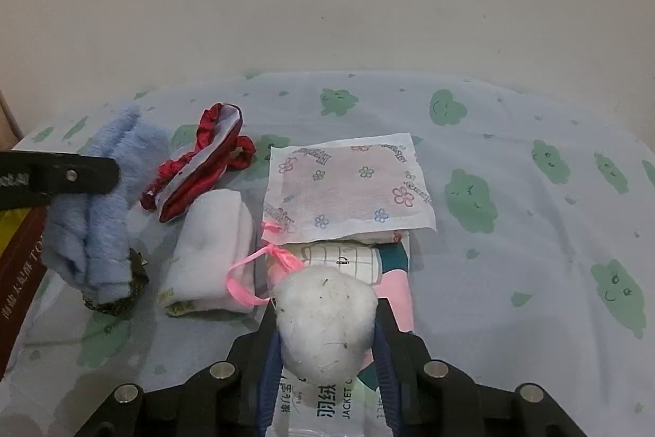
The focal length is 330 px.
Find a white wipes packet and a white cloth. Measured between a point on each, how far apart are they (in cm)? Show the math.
White wipes packet: pixel (329, 190), depth: about 19.0 cm
White cloth: pixel (217, 233), depth: about 18.9 cm
Difference across the image: about 7.2 cm
Depth difference = 19.0 - 18.9 = 0.1 cm
Straight-line distance = sqrt(difference across the image^2 + depth difference^2) = sqrt(7.2^2 + 0.1^2) = 7.2 cm
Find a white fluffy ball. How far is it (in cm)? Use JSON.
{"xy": [325, 310], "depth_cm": 10.1}
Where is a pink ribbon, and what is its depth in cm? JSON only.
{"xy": [234, 284], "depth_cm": 16.2}
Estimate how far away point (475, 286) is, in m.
0.190
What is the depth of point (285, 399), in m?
0.130
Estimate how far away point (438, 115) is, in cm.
33.4
